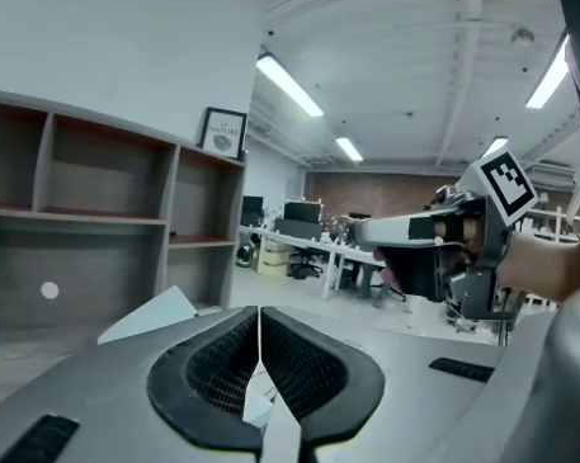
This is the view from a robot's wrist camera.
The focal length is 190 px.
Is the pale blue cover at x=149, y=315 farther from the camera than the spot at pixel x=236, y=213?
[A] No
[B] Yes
[A]
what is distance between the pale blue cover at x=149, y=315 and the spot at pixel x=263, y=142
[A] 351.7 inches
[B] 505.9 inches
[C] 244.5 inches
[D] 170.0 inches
[D]
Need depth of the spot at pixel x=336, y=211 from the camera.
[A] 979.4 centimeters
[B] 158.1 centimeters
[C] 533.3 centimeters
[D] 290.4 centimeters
[C]
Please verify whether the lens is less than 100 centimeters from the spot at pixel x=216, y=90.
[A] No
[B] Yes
[B]
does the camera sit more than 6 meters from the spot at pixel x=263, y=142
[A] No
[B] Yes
[A]
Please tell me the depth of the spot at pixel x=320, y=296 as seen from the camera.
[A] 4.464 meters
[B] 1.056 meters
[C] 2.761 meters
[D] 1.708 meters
[C]
